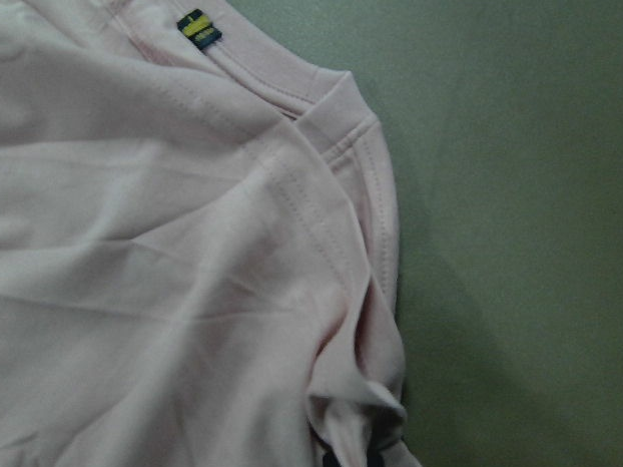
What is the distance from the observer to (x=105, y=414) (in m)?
0.163

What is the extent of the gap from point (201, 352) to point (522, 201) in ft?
0.412

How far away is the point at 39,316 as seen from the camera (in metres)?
0.169

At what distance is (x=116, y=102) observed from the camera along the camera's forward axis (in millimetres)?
181

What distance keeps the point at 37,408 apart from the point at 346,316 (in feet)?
0.375

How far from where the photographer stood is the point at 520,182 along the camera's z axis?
16.6 cm

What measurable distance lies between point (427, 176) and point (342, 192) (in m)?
0.032

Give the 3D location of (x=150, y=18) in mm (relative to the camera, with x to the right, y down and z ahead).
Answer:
(-66, -88, 189)

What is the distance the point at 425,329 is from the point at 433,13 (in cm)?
12.1

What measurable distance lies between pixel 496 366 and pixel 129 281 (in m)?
0.132

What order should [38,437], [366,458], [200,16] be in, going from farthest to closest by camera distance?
1. [200,16]
2. [38,437]
3. [366,458]

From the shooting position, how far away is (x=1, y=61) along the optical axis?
0.560 ft

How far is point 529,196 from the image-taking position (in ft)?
0.541

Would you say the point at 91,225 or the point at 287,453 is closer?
the point at 287,453

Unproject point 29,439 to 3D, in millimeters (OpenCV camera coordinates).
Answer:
(-99, 72, 163)

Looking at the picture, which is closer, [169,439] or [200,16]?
[169,439]

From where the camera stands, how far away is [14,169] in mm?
179

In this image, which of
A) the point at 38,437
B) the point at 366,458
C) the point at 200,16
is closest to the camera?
the point at 366,458

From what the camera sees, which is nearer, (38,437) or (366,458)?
(366,458)

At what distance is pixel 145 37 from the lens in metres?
0.187

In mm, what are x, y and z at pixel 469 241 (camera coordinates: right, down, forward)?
(56, 3, 164)

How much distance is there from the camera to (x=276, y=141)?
174 millimetres
